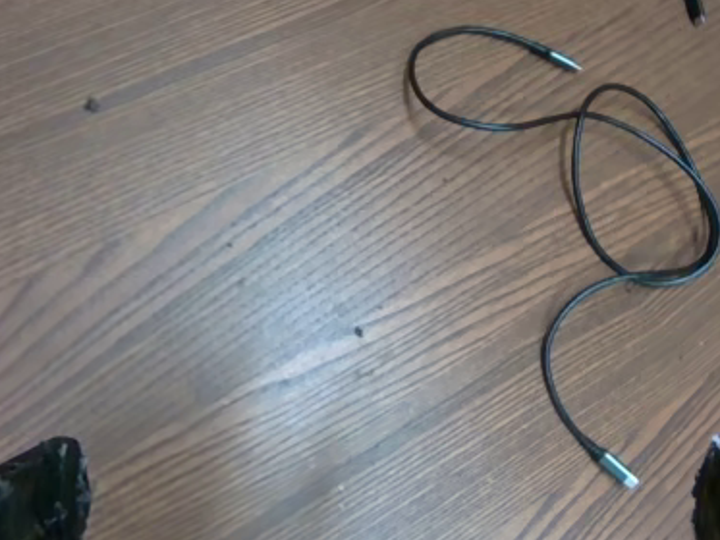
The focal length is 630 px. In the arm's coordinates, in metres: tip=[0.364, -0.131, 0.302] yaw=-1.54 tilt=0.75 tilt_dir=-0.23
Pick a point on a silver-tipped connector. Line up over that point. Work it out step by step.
Silver-tipped connector: at (612, 463)
Where the gripper would land: (282, 437)
Gap right in the image ≈ 0.225 m
Gap up in the image ≈ -0.017 m
Image right, in the arm's axes = (cos(yaw), sin(yaw)) = (cos(-1.54), sin(-1.54)) = (0.031, -1.000)
Image up, in the arm's axes = (-sin(yaw), cos(yaw)) = (1.000, 0.031)
Move = gap right · image right + gap up · image up = 0.225 · (0.031, -1.000) + (-0.017) · (1.000, 0.031) = (-0.010, -0.226) m
New position = tip + move = (0.364, -0.131) + (-0.010, -0.226) = (0.354, -0.357) m
Length of the move = √((-0.010)² + (-0.226)²) = 0.226 m
Lined up to begin with (within 0.02 m)? 0.226 ≥ 0.02, so no
